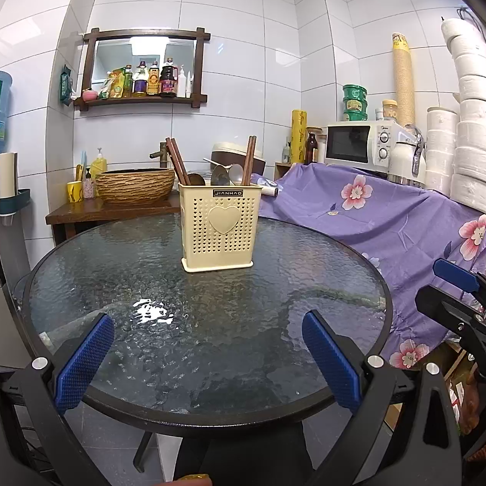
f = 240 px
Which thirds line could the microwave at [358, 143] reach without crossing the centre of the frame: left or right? Right.
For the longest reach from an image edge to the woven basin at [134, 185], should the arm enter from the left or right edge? Right.
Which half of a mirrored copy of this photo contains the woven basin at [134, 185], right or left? Right.
